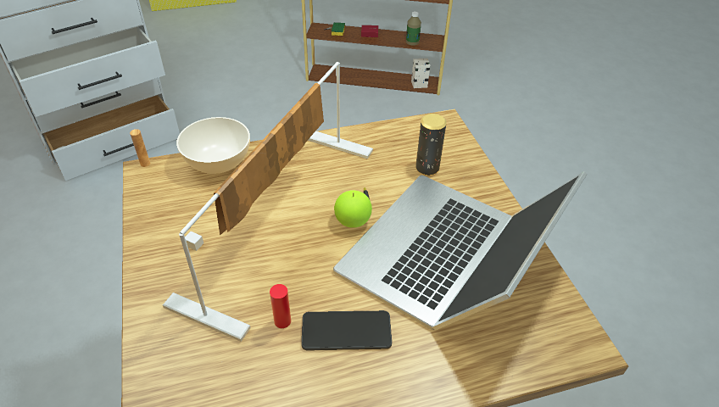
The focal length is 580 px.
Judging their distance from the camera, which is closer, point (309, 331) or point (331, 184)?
point (309, 331)

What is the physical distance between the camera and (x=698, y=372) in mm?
1856

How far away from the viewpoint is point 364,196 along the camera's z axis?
1.13 meters

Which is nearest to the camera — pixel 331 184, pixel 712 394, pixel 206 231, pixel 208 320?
pixel 208 320

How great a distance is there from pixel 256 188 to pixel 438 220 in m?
0.38

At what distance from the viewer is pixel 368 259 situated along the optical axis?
1.08m

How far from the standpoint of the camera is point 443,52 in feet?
9.08

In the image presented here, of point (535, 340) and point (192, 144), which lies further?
point (192, 144)

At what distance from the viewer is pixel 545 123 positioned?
9.136 feet

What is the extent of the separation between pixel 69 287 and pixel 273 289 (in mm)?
1433

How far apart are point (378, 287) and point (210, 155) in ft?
1.72

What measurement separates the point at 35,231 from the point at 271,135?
166.6 cm

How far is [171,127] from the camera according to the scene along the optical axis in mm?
2579

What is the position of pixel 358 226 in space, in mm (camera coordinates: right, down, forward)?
(-3, 46, 1137)

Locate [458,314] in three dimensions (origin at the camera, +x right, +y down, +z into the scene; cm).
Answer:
(15.8, 17.7, 92.2)

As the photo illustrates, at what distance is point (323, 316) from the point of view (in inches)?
39.19

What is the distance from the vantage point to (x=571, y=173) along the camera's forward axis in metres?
2.53
